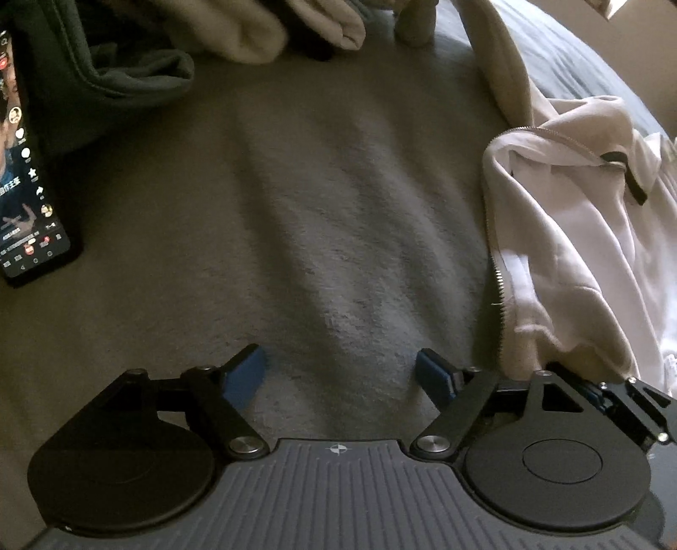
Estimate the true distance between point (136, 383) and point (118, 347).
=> Best guess: 4.5 centimetres.
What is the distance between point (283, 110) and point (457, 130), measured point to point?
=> Approximately 11.1 centimetres.
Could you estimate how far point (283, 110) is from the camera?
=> 15.8 centimetres from the camera.
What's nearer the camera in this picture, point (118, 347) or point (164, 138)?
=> Point (118, 347) is the nearer one.
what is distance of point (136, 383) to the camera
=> Point (136, 383) sits about 8.3 centimetres away.
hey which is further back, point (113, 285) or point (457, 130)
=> Point (457, 130) is further.
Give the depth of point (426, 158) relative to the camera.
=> Estimated at 16.8 centimetres.
